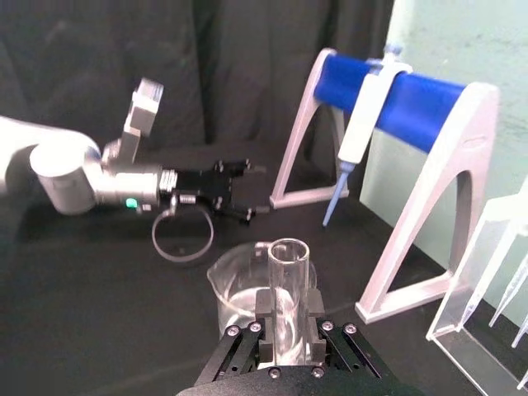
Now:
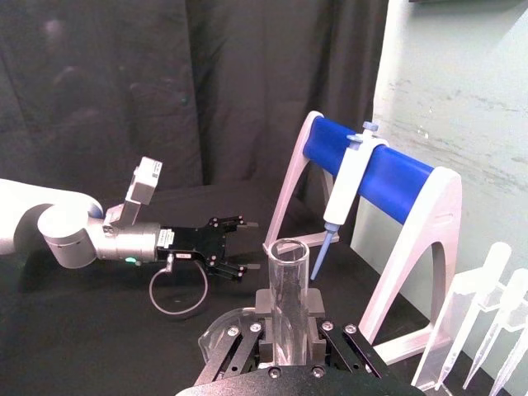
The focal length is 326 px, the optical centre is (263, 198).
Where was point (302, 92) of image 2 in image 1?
[309, 44]
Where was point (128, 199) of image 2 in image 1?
[126, 128]
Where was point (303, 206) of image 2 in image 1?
[309, 164]
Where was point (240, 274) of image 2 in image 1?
[248, 217]
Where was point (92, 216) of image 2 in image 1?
[89, 156]
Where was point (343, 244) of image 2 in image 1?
[352, 198]
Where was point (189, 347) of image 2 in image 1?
[195, 296]
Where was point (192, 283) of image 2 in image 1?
[197, 234]
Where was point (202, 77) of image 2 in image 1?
[203, 26]
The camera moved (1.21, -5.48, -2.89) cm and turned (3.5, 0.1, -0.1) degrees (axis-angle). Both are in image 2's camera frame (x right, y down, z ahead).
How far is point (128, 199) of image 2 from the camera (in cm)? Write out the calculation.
Same point in image 1: (126, 128)
Lens distortion: small
Without the rotation = (126, 128) rotated by (-3.5, -0.1, 0.1) degrees = (127, 148)
Shift in y = 148 - 199 = -51 px
Pixels from centre = 148 - 198 = -50 px
Depth = (focal length * move down - pixels from centre * move ahead) / shift = (326 * (-5.48) - (-50) * (-2.89)) / (-51) = (-1786.48 - 144.5) / (-51) = -1930.98 / (-51) = 37.9 cm
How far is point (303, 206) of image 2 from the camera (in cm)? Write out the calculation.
Same point in image 1: (309, 164)
Lens distortion: small
Without the rotation = (309, 164) rotated by (-3.5, -0.1, 0.1) degrees = (308, 184)
Shift in y = 184 - 206 = -22 px
Pixels from centre = 184 - 198 = -14 px
Depth = (focal length * move down - pixels from centre * move ahead) / shift = (326 * (-5.48) - (-14) * (-2.89)) / (-22) = (-1786.48 - 40.46) / (-22) = -1826.94 / (-22) = 83.0 cm
